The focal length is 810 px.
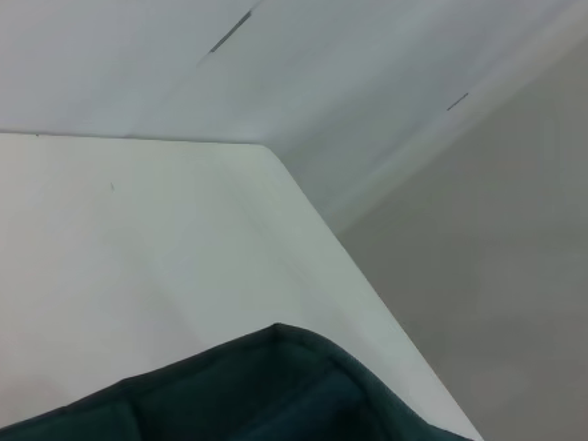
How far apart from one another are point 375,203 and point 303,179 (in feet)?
1.667

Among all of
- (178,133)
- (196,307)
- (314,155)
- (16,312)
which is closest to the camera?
(16,312)

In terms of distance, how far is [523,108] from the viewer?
1482 millimetres

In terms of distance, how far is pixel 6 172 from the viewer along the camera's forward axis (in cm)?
51.4

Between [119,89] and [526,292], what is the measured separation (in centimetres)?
115.3

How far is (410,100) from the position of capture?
41.87 inches

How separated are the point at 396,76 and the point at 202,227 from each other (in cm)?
36.4

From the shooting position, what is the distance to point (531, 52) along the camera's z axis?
4.065 feet

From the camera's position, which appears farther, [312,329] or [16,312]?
[312,329]

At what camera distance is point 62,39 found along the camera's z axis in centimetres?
47.3

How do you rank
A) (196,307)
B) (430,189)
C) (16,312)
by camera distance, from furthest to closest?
1. (430,189)
2. (196,307)
3. (16,312)

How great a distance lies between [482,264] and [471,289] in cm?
5.6

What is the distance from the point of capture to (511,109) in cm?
149.0

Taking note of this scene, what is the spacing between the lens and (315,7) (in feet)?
2.081

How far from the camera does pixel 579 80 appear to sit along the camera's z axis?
144.3 cm

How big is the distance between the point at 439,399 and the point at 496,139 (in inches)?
31.25

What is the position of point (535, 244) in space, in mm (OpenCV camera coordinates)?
(448, 45, 1528)

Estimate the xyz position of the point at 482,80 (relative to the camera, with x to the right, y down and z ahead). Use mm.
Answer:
(275, -205, 1205)

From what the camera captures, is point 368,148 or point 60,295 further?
point 368,148

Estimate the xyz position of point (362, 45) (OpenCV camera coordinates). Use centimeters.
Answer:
(6.4, -16.5, 77.1)

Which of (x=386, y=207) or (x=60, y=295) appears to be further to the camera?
(x=386, y=207)

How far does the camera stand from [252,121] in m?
0.793

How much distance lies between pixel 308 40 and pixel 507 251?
96.5 centimetres
